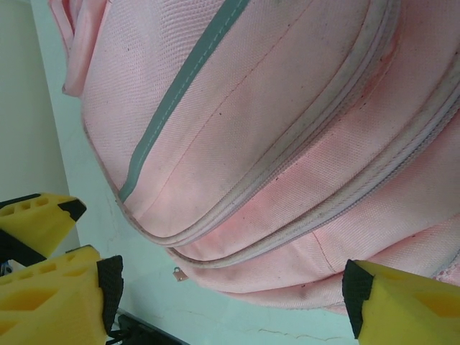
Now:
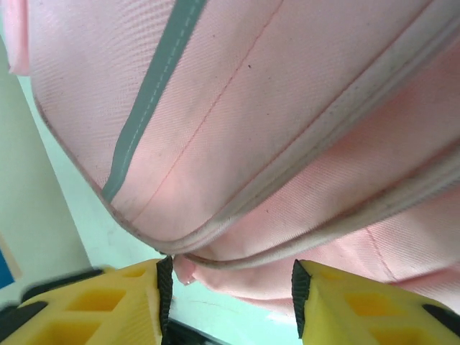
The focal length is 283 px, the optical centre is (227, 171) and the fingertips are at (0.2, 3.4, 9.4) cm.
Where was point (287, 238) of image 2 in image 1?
[256, 240]
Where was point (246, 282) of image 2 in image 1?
[226, 279]
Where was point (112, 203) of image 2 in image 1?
[125, 202]
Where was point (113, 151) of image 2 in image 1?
[130, 161]
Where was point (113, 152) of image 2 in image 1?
[130, 162]
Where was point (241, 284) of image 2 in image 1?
[222, 281]
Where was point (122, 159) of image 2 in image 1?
[135, 168]
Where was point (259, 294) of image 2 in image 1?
[238, 288]
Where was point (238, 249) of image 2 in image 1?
[219, 250]
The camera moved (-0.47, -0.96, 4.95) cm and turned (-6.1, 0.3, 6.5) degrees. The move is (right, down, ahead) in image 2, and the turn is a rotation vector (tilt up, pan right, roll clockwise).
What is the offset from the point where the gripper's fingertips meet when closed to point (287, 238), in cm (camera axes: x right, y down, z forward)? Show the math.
Same point in image 1: (256, 240)
Lens distortion: small
With the camera's turn undone = (256, 240) rotated by (6.1, -0.3, -6.5) degrees = (260, 205)
Shift in y = 205 - 238 = -33 px
Pixels from centre = 205 - 171 = 34 px
Depth = (focal length * move down - pixels from centre * move ahead) / shift = (283 * (-0.96) - 34 * 4.95) / (-33) = (-271.68 - 168.3) / (-33) = -439.98 / (-33) = 13.3 cm
Right of the camera = (x - centre x) * depth / focal length = (287 - 227) * 13.3 / 283 = 2.8 cm
Down from the camera = (y - centre y) * depth / focal length = (238 - 171) * 13.3 / 283 = 3.1 cm
Offset = (right, down, depth) - fingertips = (2.8, 3.1, 13.3) - (0.2, 3.4, 9.4) = (2.6, -0.3, 3.9) cm
Between the fingers? no
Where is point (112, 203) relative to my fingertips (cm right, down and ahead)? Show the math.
Same point in image 1: (125, 202)
Lens distortion: small
With the camera's turn undone = (125, 202) rotated by (6.1, -0.3, -6.5) degrees = (127, 183)
Shift in y = 183 - 203 = -20 px
Pixels from centre = 183 - 171 = 12 px
Depth = (focal length * move down - pixels from centre * move ahead) / shift = (283 * (-0.96) - 12 * 4.95) / (-20) = (-271.68 - 59.4) / (-20) = -331.08 / (-20) = 16.6 cm
Right of the camera = (x - centre x) * depth / focal length = (112 - 227) * 16.6 / 283 = -6.7 cm
Down from the camera = (y - centre y) * depth / focal length = (203 - 171) * 16.6 / 283 = 1.9 cm
Offset = (right, down, depth) - fingertips = (-6.7, 1.9, 16.6) - (0.2, 3.4, 9.4) = (-6.9, -1.5, 7.2) cm
Between the fingers? no
